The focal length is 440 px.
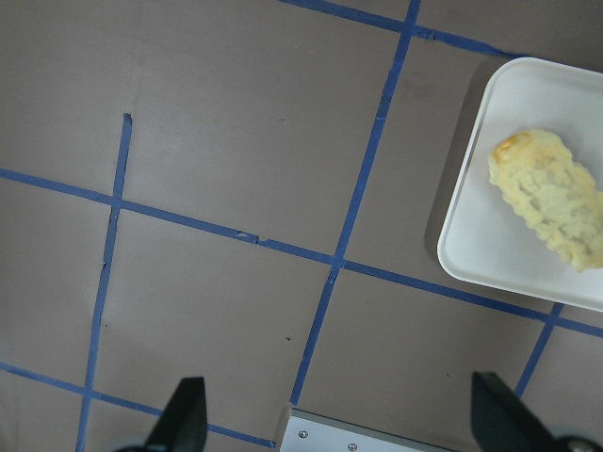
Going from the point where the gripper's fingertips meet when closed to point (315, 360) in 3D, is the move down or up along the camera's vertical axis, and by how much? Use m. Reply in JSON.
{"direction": "down", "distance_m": 0.095}

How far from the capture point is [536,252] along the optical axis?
1.469 ft

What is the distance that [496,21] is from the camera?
401 millimetres

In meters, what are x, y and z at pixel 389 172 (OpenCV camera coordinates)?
(0.087, -0.054, 0.441)

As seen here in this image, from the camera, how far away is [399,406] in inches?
19.92

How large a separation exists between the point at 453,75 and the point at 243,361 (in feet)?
1.238

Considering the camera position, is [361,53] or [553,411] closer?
[361,53]

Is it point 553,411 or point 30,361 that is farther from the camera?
point 30,361

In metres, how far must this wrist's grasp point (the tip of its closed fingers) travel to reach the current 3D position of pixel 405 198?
0.313

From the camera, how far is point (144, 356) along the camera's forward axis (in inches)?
20.29

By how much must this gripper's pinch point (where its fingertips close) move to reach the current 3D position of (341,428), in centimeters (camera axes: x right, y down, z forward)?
(3.2, 17.9, 34.9)

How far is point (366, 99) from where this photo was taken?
42.6 cm

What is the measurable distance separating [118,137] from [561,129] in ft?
1.440

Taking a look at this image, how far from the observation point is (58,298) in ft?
1.657

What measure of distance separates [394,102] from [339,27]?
0.087m

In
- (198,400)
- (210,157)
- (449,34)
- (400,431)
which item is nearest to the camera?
(198,400)

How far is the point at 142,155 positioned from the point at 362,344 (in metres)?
0.312

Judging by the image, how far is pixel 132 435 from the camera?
1.787 feet

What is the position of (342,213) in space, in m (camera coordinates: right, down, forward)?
(0.040, -0.013, 0.455)

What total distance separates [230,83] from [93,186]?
7.30 inches

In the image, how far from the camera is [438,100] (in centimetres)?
42.1

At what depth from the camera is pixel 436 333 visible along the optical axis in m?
0.480

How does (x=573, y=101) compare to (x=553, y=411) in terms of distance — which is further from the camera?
(x=553, y=411)

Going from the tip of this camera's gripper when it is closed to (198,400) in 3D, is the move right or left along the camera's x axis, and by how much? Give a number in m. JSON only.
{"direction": "left", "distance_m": 0.044}

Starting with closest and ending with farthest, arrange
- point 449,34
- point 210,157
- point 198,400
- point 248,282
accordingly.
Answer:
1. point 198,400
2. point 449,34
3. point 210,157
4. point 248,282

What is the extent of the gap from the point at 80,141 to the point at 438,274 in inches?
15.79

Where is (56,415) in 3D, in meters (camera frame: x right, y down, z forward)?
(-0.310, 0.238, 0.546)
